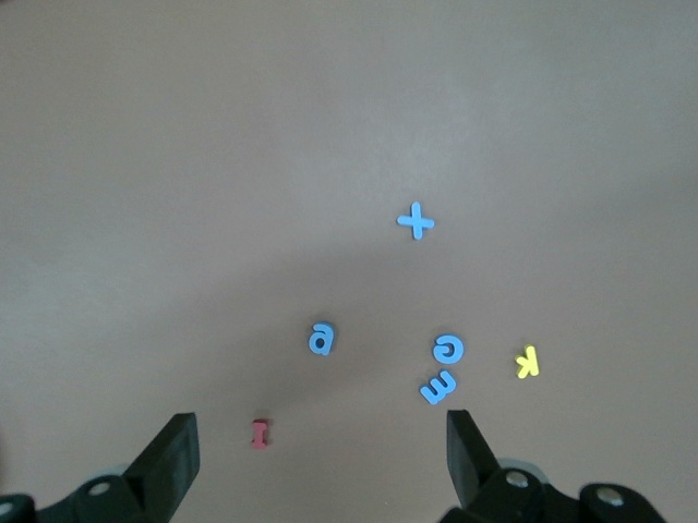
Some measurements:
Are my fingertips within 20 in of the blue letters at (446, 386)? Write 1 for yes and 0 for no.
1
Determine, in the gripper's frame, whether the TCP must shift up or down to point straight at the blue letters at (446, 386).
down
